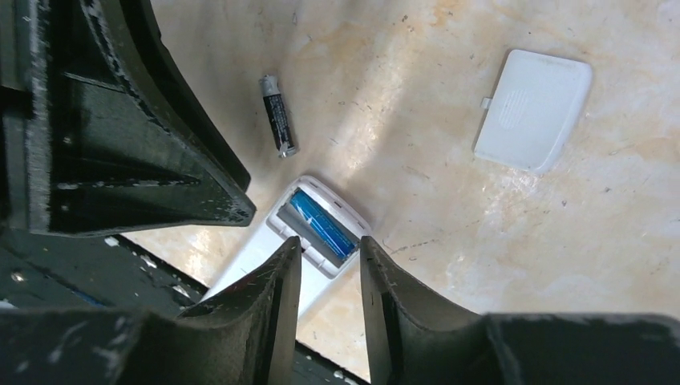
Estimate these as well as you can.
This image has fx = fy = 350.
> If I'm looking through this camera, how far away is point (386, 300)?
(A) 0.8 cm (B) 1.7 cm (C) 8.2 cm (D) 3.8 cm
(C) 8.2 cm
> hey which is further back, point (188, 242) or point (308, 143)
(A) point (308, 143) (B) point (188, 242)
(B) point (188, 242)
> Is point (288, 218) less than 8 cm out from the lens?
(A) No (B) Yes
(A) No
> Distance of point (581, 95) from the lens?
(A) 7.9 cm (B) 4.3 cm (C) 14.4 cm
(C) 14.4 cm
